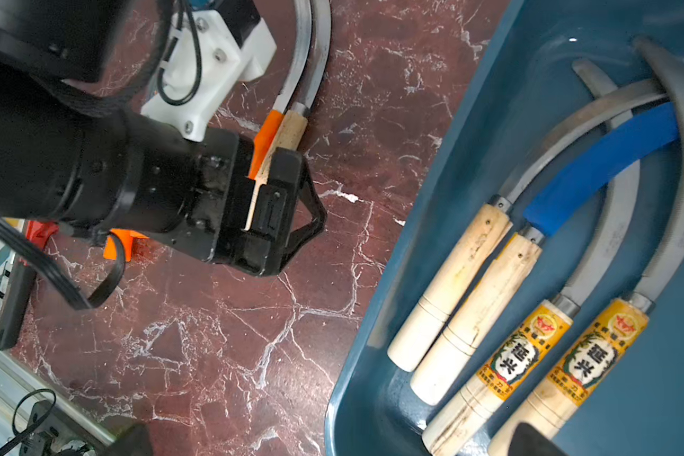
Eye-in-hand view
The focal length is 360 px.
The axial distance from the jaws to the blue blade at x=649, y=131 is 0.174m.
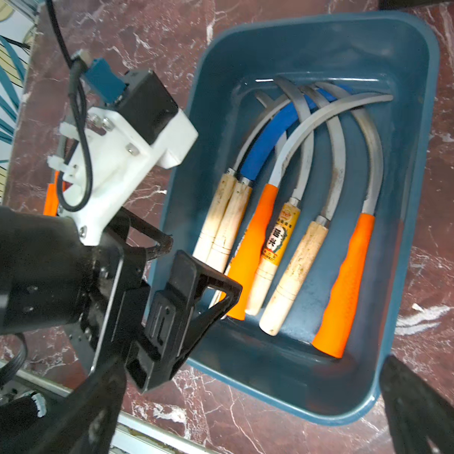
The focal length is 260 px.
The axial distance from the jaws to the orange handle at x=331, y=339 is 0.126m.
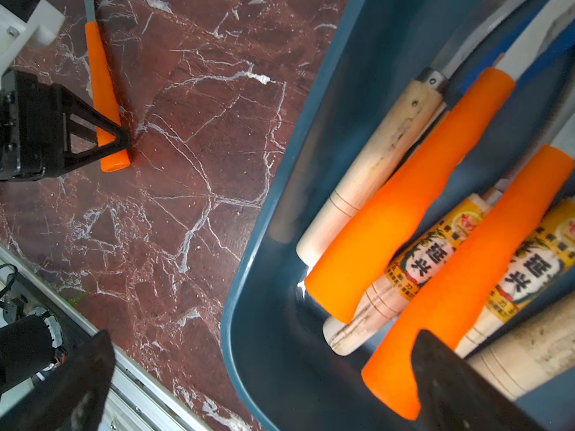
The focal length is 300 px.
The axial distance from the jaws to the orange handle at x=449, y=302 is 0.046m.
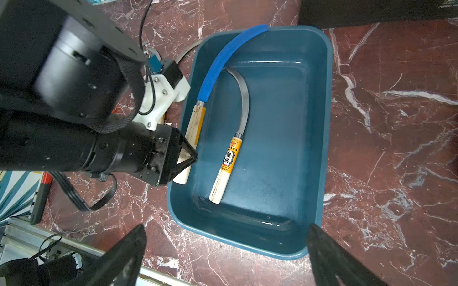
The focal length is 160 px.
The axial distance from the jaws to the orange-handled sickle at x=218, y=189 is 0.179m.
